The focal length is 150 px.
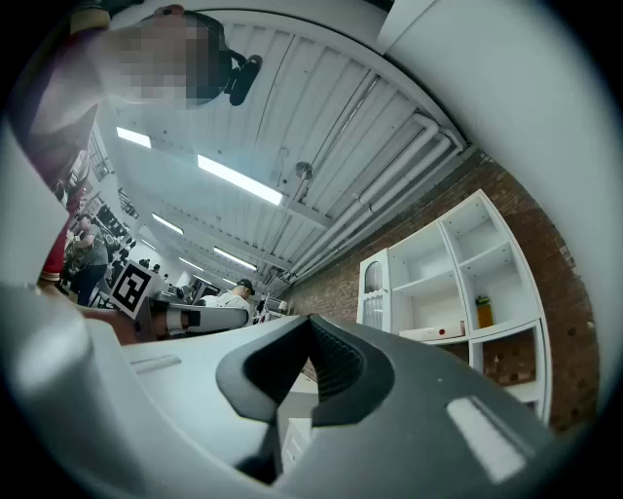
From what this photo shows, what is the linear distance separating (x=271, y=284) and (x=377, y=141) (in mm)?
4485

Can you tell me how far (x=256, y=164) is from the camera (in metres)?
1.729

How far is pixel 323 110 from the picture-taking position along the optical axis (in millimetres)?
1120

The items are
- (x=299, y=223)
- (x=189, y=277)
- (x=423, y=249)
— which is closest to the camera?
(x=423, y=249)

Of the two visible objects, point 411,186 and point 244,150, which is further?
point 244,150

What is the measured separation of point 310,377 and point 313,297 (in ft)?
4.231

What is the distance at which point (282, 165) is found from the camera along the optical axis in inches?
66.58

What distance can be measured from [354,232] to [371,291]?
3.303 feet

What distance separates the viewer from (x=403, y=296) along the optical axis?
33.76 inches

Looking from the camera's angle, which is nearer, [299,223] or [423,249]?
[423,249]

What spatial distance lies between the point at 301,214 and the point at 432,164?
1646mm

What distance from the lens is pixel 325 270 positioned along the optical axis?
2.646 meters

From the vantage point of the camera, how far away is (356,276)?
5.701ft

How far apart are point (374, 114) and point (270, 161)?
1.284 meters

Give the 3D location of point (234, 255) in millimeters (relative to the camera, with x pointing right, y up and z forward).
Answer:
(-1955, -250, 3478)

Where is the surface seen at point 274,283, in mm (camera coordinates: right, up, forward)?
(-1124, -1154, 4419)

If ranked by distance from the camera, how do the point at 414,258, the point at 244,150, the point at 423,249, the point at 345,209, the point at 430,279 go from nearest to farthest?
the point at 430,279
the point at 423,249
the point at 414,258
the point at 244,150
the point at 345,209

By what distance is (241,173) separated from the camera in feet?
4.866

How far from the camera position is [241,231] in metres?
3.105

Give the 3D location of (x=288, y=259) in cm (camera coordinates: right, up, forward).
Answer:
(-56.9, -34.7, 366.5)

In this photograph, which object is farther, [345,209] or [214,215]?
[214,215]

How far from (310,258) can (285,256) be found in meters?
1.016

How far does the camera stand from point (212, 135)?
1436 millimetres
